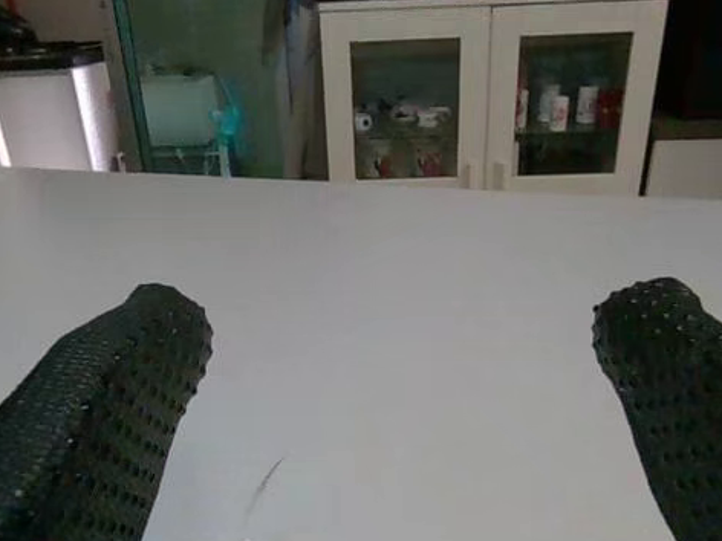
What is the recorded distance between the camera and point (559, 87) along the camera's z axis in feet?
3.65

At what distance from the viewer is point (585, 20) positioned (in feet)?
3.37

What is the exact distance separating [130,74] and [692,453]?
1.48 m

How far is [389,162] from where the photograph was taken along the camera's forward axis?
1.21 meters

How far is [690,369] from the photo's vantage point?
0.260 feet

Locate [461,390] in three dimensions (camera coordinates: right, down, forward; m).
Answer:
(0.046, 0.055, 0.286)

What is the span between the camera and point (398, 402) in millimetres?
280

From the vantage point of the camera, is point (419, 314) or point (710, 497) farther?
point (419, 314)

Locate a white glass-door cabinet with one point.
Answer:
(490,92)

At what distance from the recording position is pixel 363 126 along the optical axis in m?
1.17

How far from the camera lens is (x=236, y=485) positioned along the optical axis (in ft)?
0.78

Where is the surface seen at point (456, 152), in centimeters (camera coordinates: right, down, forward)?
(18.1, -22.5, 116.4)

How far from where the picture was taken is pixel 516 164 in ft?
3.81

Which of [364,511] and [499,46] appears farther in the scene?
[499,46]

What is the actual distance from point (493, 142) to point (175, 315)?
111.4cm

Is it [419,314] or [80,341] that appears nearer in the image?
[80,341]

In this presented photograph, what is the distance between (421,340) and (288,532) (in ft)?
0.45
